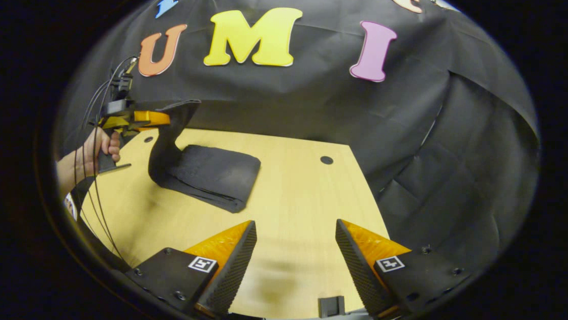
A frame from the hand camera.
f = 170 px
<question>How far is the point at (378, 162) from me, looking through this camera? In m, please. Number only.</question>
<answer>0.774</answer>
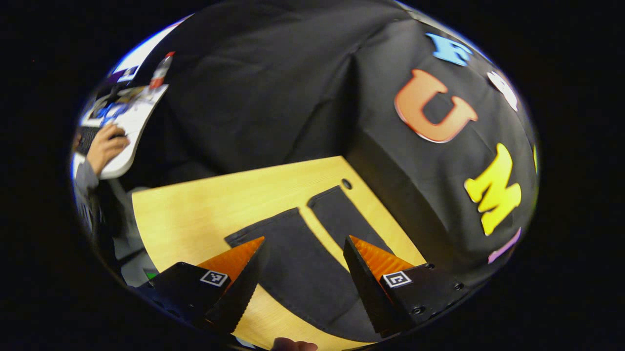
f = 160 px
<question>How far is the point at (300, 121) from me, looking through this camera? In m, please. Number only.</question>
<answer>0.731</answer>
